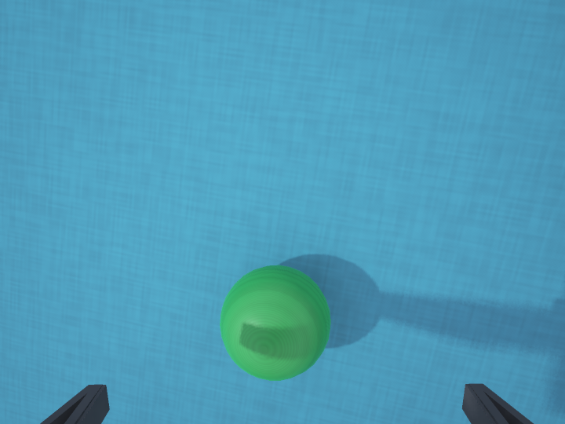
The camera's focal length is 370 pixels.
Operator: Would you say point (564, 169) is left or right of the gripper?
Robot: I'd say right.
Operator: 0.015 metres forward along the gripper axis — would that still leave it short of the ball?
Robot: Yes.
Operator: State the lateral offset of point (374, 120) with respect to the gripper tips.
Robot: Looks like 0.036 metres to the right.
